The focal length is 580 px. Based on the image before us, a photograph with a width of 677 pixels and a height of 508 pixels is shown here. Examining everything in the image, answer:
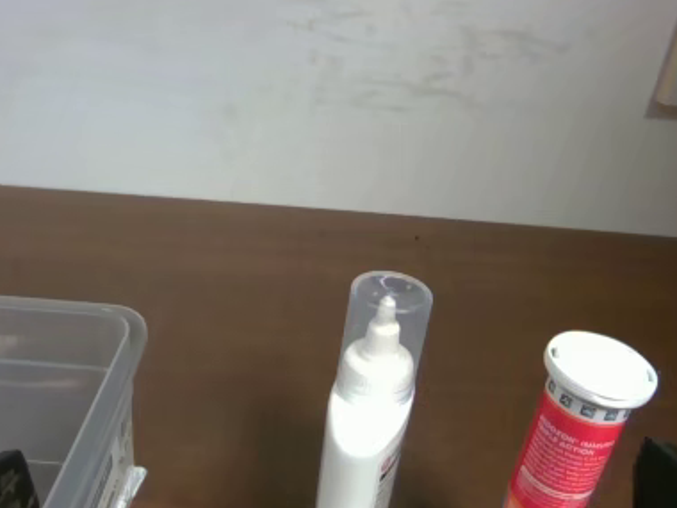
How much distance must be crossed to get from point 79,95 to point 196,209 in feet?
0.53

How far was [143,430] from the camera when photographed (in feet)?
1.06

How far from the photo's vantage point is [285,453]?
319 mm

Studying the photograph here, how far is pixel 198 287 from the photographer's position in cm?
46.5

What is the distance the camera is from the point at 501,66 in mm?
563

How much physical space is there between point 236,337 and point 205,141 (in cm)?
26.2

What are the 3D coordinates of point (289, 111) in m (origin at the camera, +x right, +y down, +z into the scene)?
(-0.050, -0.143, 0.583)

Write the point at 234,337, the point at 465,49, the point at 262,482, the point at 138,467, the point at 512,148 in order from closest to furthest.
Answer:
the point at 138,467 < the point at 262,482 < the point at 234,337 < the point at 465,49 < the point at 512,148

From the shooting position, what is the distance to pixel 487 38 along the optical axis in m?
0.55

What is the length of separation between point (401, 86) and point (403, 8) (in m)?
0.07

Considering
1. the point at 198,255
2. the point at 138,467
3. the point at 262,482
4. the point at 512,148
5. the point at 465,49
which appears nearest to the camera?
the point at 138,467

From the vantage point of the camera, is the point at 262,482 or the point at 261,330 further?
the point at 261,330

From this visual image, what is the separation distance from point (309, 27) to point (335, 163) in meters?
0.14

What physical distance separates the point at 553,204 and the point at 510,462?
1.208 ft

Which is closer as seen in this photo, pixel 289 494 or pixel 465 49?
pixel 289 494

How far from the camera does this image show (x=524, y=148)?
600mm

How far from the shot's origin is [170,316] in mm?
425

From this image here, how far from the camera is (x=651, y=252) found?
609 mm

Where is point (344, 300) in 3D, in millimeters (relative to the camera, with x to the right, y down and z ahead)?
(5, 38, 469)

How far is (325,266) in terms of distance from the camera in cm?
51.9

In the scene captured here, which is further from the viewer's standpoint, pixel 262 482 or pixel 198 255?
pixel 198 255

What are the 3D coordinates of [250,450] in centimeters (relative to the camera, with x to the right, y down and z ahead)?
(-5.0, 11.0, 31.9)

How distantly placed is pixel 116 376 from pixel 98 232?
1.156 ft
